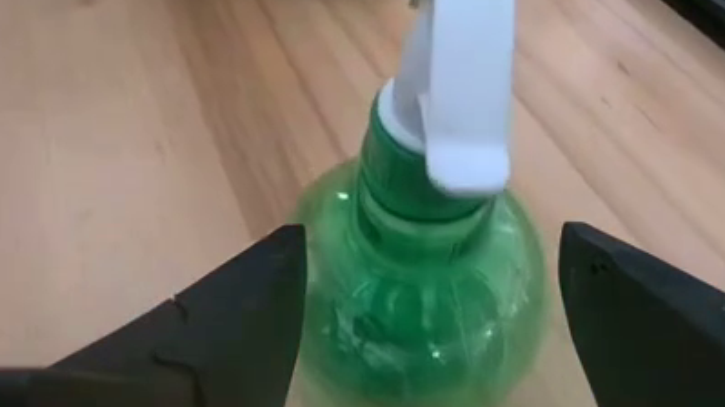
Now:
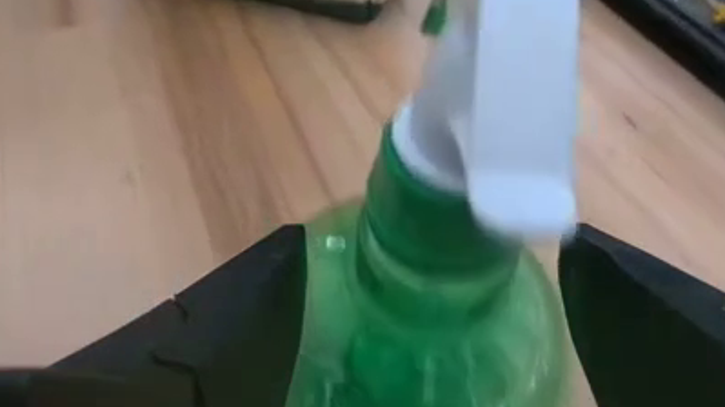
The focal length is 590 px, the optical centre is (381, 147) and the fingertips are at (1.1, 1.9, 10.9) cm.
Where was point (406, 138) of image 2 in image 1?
[389, 112]
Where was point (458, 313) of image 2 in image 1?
[443, 253]
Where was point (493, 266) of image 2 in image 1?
[469, 212]
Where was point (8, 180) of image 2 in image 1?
[52, 153]
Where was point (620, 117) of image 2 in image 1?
[614, 64]
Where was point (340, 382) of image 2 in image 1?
[351, 313]
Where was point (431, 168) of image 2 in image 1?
[410, 136]
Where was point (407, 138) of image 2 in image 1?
[390, 112]
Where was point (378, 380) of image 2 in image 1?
[382, 310]
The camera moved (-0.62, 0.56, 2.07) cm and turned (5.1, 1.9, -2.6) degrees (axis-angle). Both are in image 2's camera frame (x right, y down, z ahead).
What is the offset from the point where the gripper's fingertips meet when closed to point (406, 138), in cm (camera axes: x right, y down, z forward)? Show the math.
Match in image 1: (389, 112)
Lens distortion: small
Corrected for the turn = (389, 112) rotated by (-5.1, -1.9, 2.6) degrees = (370, 165)
Shift in x = 370 - 406 = -36 px
Pixels from centre = 370 - 381 = -11 px
Depth = (focal length × move right - pixels from centre × move ahead) / shift = (590 × (-0.62) - (-11) × 2.07) / (-36) = (-365.8 - (-22.77)) / (-36) = -343.03 / (-36) = 9.5 cm
Right of the camera = (x - centre x) × depth / focal length = (406 - 381) × 9.5 / 590 = 0.4 cm
Down from the camera = (y - centre y) × depth / focal length = (138 - 147) × 9.5 / 590 = -0.1 cm
From the fingertips = (right, down, depth) - fingertips = (0.4, -0.1, 9.5) - (1.1, 1.9, 10.9) = (-0.7, -2.0, -1.4) cm
Between the fingers? no
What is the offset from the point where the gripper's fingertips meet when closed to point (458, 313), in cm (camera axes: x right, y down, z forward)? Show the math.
Match in image 1: (443, 253)
Lens distortion: small
Corrected for the turn = (443, 253) rotated by (-5.1, -1.9, 2.6) degrees = (418, 310)
Shift in x = 418 - 458 = -40 px
Pixels from centre = 418 - 381 = 37 px
Depth = (focal length × move right - pixels from centre × move ahead) / shift = (590 × (-0.62) - 37 × 2.07) / (-40) = (-365.8 - 76.59) / (-40) = -442.39 / (-40) = 11.1 cm
Right of the camera = (x - centre x) × depth / focal length = (458 - 381) × 11.1 / 590 = 1.4 cm
Down from the camera = (y - centre y) × depth / focal length = (313 - 147) × 11.1 / 590 = 3.1 cm
From the fingertips = (right, down, depth) - fingertips = (1.4, 3.1, 11.1) - (1.1, 1.9, 10.9) = (0.3, 1.2, 0.2) cm
Between the fingers? maybe
